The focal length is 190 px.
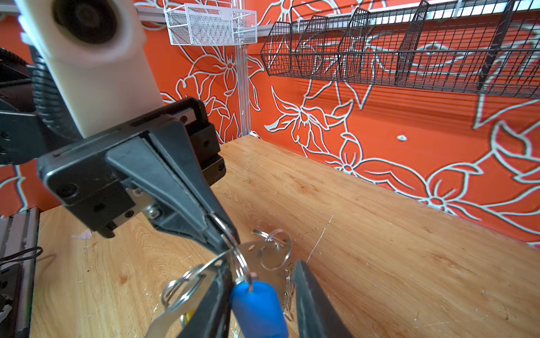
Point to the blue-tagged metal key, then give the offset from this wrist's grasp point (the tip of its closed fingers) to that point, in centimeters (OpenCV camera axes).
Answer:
(258, 307), offset (-0.1, 0.7, -1.4)

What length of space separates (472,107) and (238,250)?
56.2cm

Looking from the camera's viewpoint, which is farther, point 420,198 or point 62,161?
point 420,198

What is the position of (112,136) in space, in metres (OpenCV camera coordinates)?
(-0.090, -0.015, 0.112)

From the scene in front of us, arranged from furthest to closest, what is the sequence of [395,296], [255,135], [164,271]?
[255,135] > [164,271] > [395,296]

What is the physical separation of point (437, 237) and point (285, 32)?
65.1 cm

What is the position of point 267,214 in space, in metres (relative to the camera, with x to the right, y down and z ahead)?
(0.010, 0.117, 0.465)

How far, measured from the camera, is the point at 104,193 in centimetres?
11.6

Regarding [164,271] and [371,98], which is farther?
[371,98]

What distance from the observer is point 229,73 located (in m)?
0.807

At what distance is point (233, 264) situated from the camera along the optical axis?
0.090 m

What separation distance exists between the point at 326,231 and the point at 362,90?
14.99 inches

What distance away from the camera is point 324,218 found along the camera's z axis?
451mm

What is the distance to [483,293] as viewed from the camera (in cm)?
30.5

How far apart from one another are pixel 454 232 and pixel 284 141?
0.566 m

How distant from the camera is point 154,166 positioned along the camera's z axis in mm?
102

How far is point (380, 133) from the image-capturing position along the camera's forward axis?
535mm

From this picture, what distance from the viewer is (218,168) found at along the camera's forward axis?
0.574 feet
